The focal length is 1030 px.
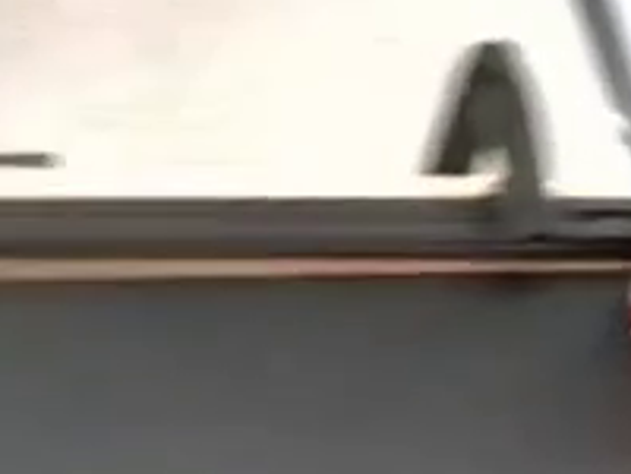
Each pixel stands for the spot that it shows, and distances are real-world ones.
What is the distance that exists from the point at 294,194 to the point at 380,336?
0.067 meters

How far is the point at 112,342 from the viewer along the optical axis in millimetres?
387

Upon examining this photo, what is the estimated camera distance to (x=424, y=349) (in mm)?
405

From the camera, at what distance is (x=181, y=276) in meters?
0.408

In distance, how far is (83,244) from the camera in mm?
400

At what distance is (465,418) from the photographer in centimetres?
38.9

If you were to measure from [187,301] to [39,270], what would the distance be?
5.9cm

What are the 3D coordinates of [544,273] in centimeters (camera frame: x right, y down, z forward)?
(9.6, 1.6, 43.7)

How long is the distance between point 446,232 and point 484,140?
4.6cm

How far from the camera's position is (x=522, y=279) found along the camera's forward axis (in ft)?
1.421

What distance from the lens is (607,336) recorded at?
0.422 m

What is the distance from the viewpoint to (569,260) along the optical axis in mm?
439

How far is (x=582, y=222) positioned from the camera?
0.431 meters

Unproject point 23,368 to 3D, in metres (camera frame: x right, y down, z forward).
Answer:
(-0.108, 0.049, 0.374)

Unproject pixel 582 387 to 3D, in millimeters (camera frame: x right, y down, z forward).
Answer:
(105, 60, 405)
